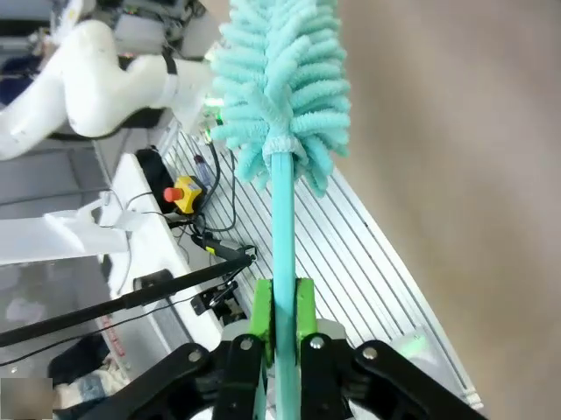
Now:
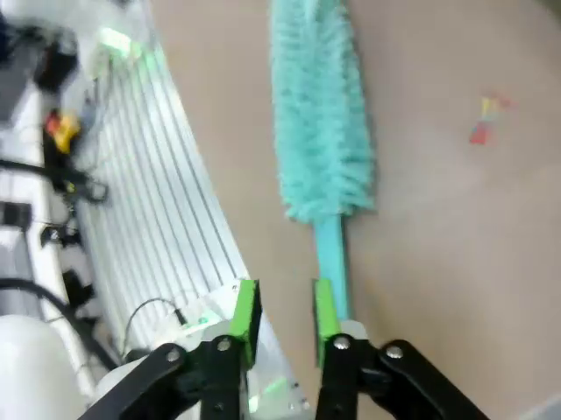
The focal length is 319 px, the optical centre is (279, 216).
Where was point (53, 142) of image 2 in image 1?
[173, 206]
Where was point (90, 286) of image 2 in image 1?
hidden
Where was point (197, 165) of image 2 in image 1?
[363, 231]
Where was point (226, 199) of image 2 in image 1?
[437, 303]
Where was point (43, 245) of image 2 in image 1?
[200, 311]
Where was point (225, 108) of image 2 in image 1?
[425, 223]
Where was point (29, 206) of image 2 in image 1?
[169, 275]
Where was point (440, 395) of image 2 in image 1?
on the gripper
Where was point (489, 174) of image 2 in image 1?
out of view
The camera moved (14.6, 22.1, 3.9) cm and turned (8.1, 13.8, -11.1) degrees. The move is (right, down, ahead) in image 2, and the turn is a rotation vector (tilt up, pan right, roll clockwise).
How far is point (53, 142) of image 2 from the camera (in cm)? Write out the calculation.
Match in image 1: (173, 206)
Lens distortion: too large to triangulate
Depth by eye ≈ 73.5 cm
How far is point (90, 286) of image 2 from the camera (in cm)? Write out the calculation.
Match in image 1: hidden, so can't triangulate
Depth by eye ≈ 68.4 cm
